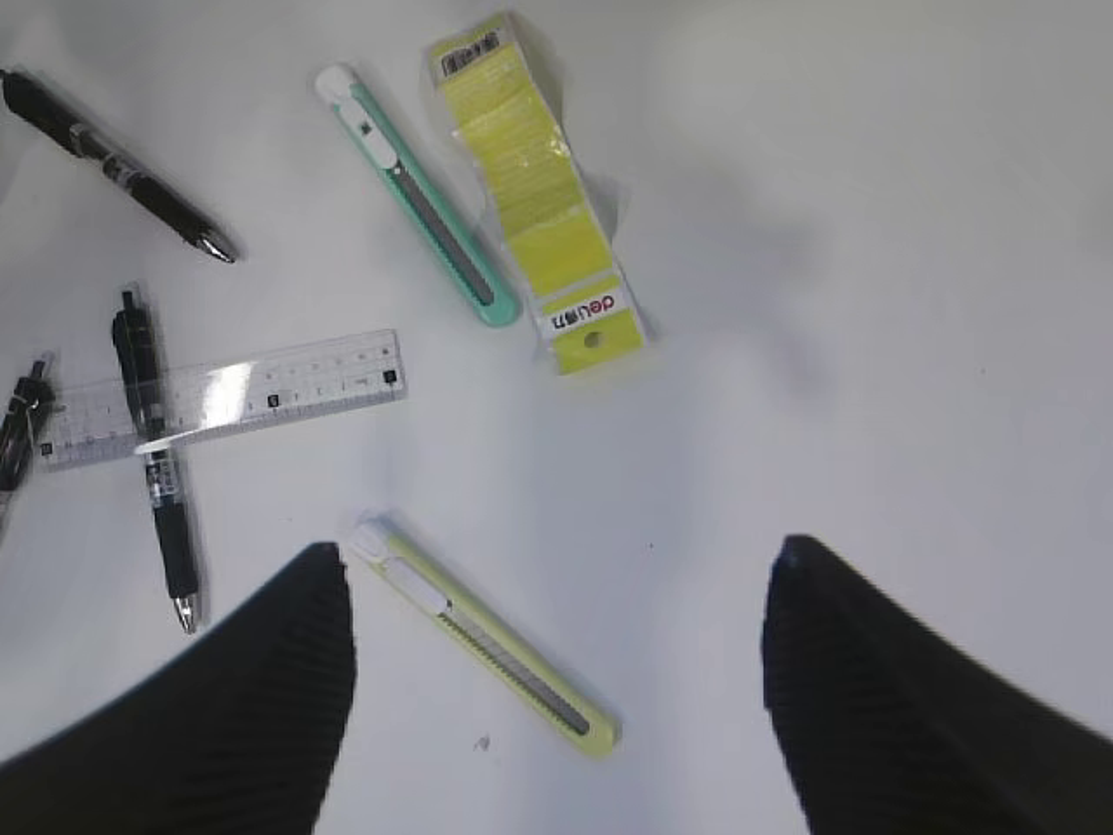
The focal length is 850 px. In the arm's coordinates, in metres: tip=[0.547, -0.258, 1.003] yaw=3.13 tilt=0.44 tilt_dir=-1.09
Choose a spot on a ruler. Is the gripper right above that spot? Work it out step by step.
Ruler: at (350, 373)
Where the gripper would land: (662, 426)
Error right in the picture ≈ -0.129 m
Error up in the picture ≈ 0.021 m
Picture right, in the arm's axes = (cos(yaw), sin(yaw)) = (cos(3.13), sin(3.13)) = (-1.000, 0.012)
Picture up, in the arm's axes = (-sin(yaw), cos(yaw)) = (-0.012, -1.000)
Move = error right × picture right + error up × picture up = -0.129 × (-1.000, 0.012) + 0.021 × (-0.012, -1.000) = (0.129, -0.023) m
Goal = tip + move = (0.547, -0.258) + (0.129, -0.023) = (0.676, -0.281) m
Distance to move = √(0.129² + (-0.023)²) = 0.131 m
Lined up (within 0.02 m)? 0.131 ≥ 0.02, so no
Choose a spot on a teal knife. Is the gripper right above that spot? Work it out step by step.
Teal knife: at (477, 279)
Where the gripper would land: (662, 426)
Error right in the picture ≈ -0.073 m
Error up in the picture ≈ 0.058 m
Picture right, in the arm's axes = (cos(yaw), sin(yaw)) = (cos(3.13), sin(3.13)) = (-1.000, 0.012)
Picture up, in the arm's axes = (-sin(yaw), cos(yaw)) = (-0.012, -1.000)
Move = error right × picture right + error up × picture up = -0.073 × (-1.000, 0.012) + 0.058 × (-0.012, -1.000) = (0.072, -0.059) m
Goal = tip + move = (0.547, -0.258) + (0.072, -0.059) = (0.619, -0.317) m
Distance to move = √(0.072² + (-0.059)²) = 0.093 m
Lined up (within 0.02 m)? 0.093 ≥ 0.02, so no
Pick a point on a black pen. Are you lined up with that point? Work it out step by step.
Black pen: at (28, 100)
Where the gripper would land: (662, 426)
Error right in the picture ≈ -0.279 m
Error up in the picture ≈ 0.142 m
Picture right, in the arm's axes = (cos(yaw), sin(yaw)) = (cos(3.13), sin(3.13)) = (-1.000, 0.012)
Picture up, in the arm's axes = (-sin(yaw), cos(yaw)) = (-0.012, -1.000)
Move = error right × picture right + error up × picture up = -0.279 × (-1.000, 0.012) + 0.142 × (-0.012, -1.000) = (0.277, -0.145) m
Goal = tip + move = (0.547, -0.258) + (0.277, -0.145) = (0.824, -0.403) m
Distance to move = √(0.277² + (-0.145)²) = 0.313 m
Lined up (within 0.02 m)? 0.313 ≥ 0.02, so no
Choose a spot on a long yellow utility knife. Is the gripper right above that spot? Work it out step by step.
Long yellow utility knife: at (376, 547)
Where the gripper would land: (662, 426)
Error right in the picture ≈ -0.111 m
Error up in the picture ≈ -0.047 m
Picture right, in the arm's axes = (cos(yaw), sin(yaw)) = (cos(3.13), sin(3.13)) = (-1.000, 0.012)
Picture up, in the arm's axes = (-sin(yaw), cos(yaw)) = (-0.012, -1.000)
Move = error right × picture right + error up × picture up = -0.111 × (-1.000, 0.012) + (-0.047) × (-0.012, -1.000) = (0.112, 0.046) m
Goal = tip + move = (0.547, -0.258) + (0.112, 0.046) = (0.659, -0.212) m
Distance to move = √(0.112² + 0.046²) = 0.121 m
Lined up (within 0.02 m)? 0.121 ≥ 0.02, so no
